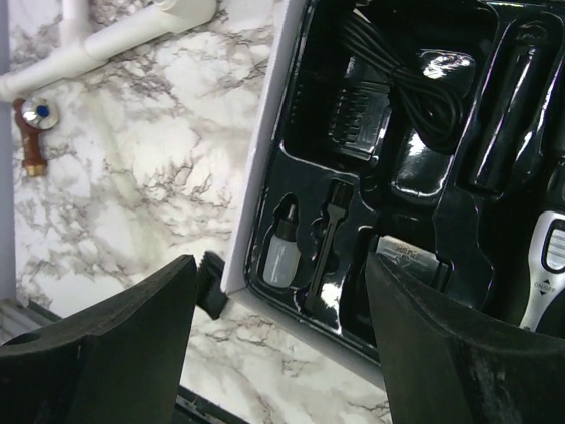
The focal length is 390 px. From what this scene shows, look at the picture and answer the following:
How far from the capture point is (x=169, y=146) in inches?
15.18

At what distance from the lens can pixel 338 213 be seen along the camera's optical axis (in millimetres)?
226

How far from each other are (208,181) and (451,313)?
0.295 meters

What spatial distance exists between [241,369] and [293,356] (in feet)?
0.201

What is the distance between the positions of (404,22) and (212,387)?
344mm

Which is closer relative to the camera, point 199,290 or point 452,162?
point 452,162

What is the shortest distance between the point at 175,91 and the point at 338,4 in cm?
20.3

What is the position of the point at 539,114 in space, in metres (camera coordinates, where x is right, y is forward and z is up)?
(0.113, 0.167, 0.043)

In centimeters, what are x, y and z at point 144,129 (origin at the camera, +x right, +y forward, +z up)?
(-14.1, 40.6, 8.4)

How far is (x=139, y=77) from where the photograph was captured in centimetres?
40.4

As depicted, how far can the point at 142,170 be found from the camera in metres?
0.413

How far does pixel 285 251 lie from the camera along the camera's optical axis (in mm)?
250

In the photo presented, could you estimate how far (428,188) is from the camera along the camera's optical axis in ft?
0.711

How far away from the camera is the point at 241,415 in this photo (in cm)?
35.6

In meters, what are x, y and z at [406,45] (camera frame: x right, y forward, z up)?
(0.071, 0.220, 0.095)

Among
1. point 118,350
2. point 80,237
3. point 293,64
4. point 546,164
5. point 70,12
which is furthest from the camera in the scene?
point 80,237

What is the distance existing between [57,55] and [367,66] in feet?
1.190

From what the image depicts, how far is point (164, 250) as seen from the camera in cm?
40.2

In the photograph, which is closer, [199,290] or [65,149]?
[199,290]

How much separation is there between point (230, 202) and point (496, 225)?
21.8 centimetres

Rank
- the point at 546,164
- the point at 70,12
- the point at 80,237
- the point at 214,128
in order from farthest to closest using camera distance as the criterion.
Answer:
the point at 80,237 → the point at 70,12 → the point at 214,128 → the point at 546,164

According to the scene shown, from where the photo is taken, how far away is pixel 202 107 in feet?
1.167

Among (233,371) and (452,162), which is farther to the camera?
(233,371)
